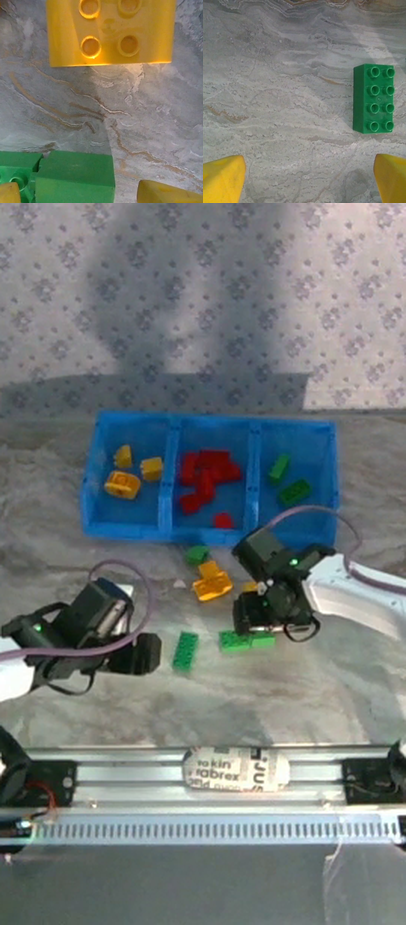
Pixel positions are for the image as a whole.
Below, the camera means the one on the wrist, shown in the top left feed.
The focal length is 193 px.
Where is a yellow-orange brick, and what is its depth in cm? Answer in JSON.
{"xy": [110, 32], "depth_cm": 8.1}
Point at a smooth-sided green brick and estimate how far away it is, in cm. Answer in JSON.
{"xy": [76, 191], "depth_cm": 8.9}
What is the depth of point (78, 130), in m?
0.116
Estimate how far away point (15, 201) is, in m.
0.088
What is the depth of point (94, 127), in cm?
11.4
